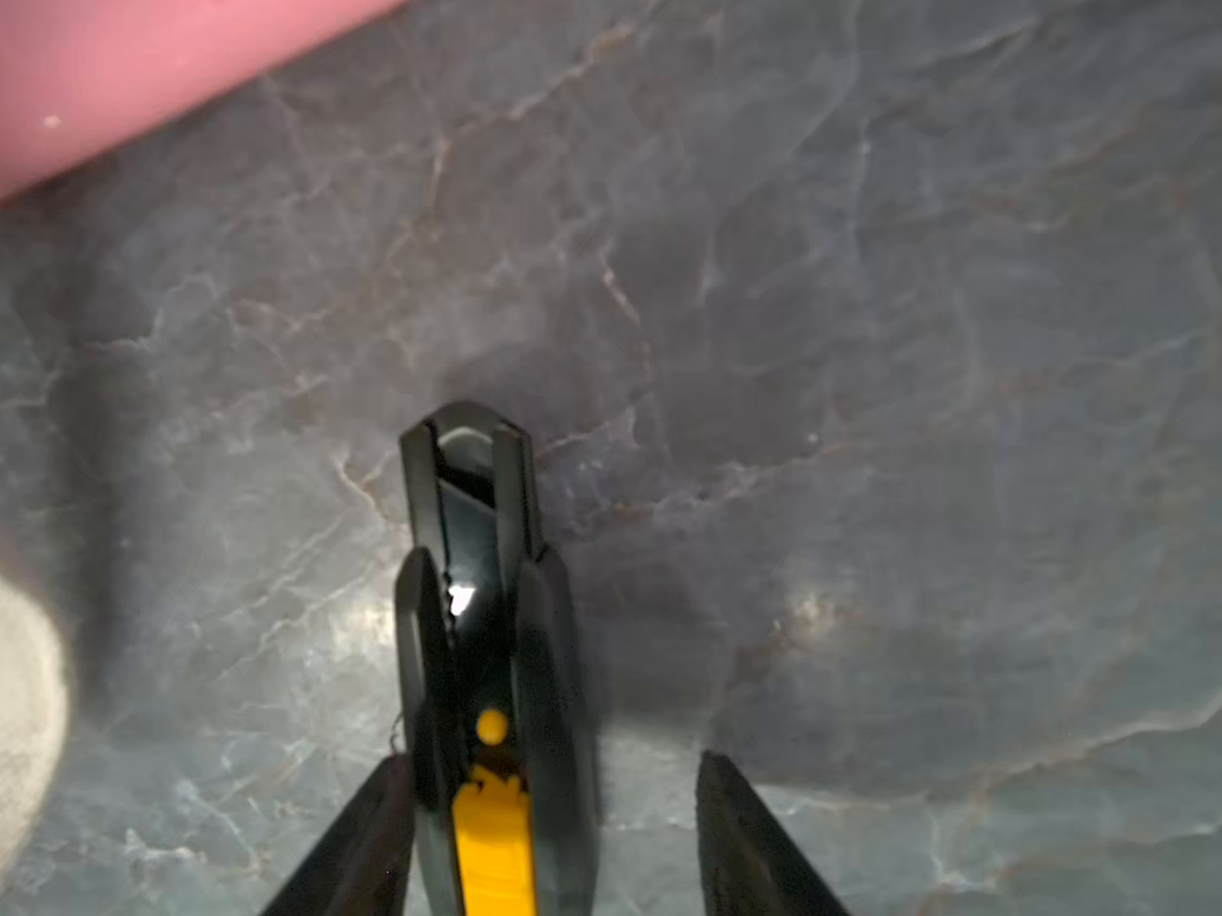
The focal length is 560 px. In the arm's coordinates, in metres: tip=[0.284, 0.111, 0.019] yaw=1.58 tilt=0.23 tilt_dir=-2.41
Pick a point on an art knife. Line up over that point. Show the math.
Art knife: pixel (491, 649)
Spot straight below the gripper: (553, 794)
Error right in the image ≈ -0.011 m
Error up in the image ≈ 0.025 m
Image right, in the arm's axes = (cos(yaw), sin(yaw)) = (cos(1.58), sin(1.58)) = (-0.009, 1.000)
Image up, in the arm's axes = (-sin(yaw), cos(yaw)) = (-1.000, -0.009)
Move = error right · image right + error up · image up = -0.011 · (-0.009, 1.000) + 0.025 · (-1.000, -0.009) = (-0.025, -0.011) m
Goal = tip + move = (0.284, 0.111) + (-0.025, -0.011) = (0.259, 0.100) m
Distance to move = √((-0.025)² + (-0.011)²) = 0.027 m
Lined up to begin with (within 0.02 m)? 0.027 ≥ 0.02, so no
